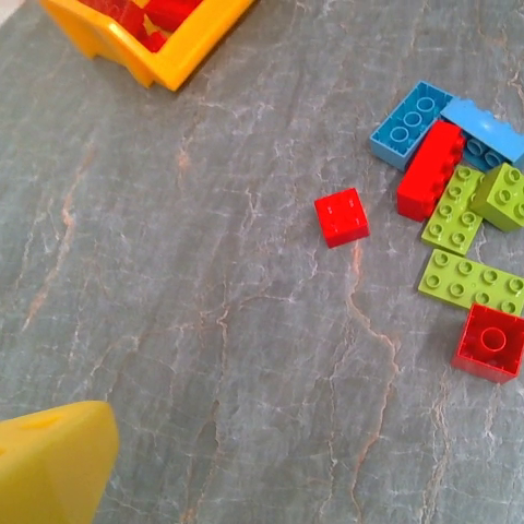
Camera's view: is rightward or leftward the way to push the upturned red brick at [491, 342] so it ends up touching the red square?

leftward

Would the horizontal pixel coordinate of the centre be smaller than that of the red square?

yes

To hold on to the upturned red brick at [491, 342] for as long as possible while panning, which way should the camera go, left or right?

right

